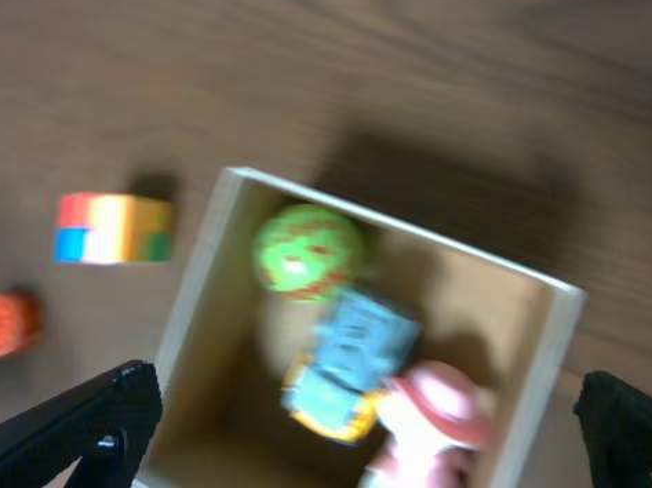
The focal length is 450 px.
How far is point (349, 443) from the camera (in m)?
0.32
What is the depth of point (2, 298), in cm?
36.5
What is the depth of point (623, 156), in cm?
29.8
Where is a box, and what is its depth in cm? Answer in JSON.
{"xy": [496, 309], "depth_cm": 30.7}
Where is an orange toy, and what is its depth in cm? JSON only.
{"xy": [0, 317], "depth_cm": 36.1}
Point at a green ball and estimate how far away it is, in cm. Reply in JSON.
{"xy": [309, 241], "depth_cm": 26.9}
